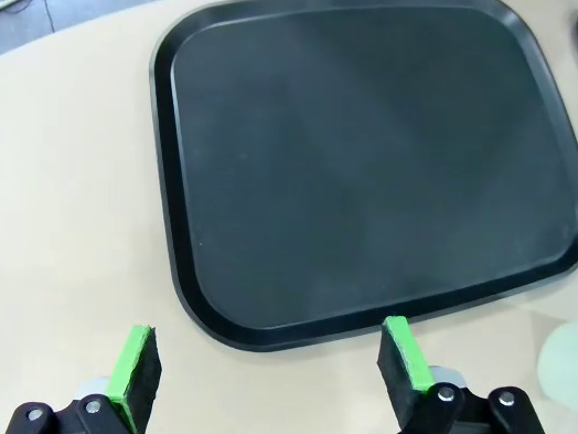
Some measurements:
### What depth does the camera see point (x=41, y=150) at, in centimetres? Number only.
27.6

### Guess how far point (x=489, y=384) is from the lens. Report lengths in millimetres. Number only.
260

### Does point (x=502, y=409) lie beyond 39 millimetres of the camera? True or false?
True

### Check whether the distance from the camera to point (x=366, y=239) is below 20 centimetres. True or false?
False

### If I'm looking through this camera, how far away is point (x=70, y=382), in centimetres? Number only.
24.6

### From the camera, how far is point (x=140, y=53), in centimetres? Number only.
29.4

